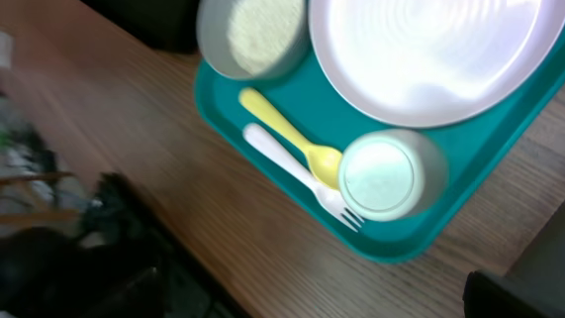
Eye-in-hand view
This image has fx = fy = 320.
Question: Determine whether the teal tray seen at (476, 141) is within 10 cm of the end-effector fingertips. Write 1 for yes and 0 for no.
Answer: 0

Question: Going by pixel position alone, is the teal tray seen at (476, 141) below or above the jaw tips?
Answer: above

